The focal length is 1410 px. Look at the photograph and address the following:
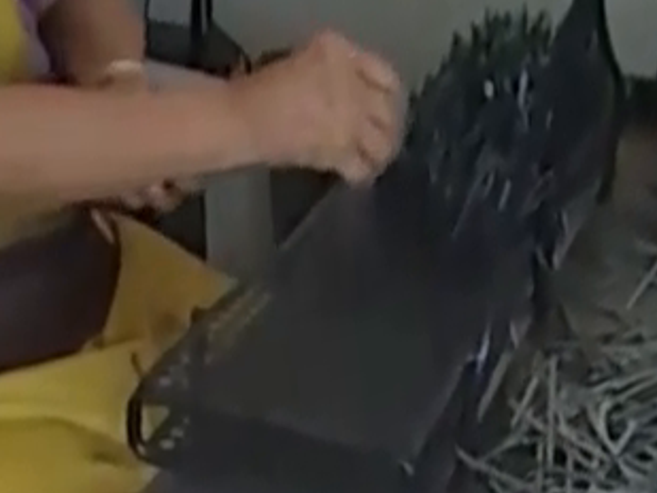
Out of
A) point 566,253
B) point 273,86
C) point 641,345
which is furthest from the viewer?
point 566,253

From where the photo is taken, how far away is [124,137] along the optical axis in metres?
0.79

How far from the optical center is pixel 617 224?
42.54 inches

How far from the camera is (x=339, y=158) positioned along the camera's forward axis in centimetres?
81.9

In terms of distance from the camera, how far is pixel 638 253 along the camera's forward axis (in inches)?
40.90

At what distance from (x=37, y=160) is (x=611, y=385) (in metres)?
0.37

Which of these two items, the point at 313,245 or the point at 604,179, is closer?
the point at 313,245

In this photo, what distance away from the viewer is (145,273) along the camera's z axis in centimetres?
100.0

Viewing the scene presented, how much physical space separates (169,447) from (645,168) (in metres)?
0.56

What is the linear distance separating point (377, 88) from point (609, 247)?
1.091 feet

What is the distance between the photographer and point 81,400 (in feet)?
2.83

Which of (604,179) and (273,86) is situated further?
(604,179)

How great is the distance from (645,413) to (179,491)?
0.924 ft

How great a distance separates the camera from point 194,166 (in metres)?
0.81

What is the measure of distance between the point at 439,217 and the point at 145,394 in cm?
23.7

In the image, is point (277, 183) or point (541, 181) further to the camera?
point (277, 183)

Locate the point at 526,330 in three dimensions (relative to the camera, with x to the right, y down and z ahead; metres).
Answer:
(0.127, 0.054, 0.901)

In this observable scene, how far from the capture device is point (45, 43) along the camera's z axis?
102.3 cm

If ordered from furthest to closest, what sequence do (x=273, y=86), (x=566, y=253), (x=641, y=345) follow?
(x=566, y=253) > (x=641, y=345) > (x=273, y=86)

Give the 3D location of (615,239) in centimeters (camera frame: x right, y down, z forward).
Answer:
(21.9, -0.6, 106.7)

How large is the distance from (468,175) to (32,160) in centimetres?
24.9

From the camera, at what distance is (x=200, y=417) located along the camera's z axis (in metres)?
0.70

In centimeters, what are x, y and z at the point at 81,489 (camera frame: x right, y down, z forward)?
(-14.3, 14.1, 81.8)
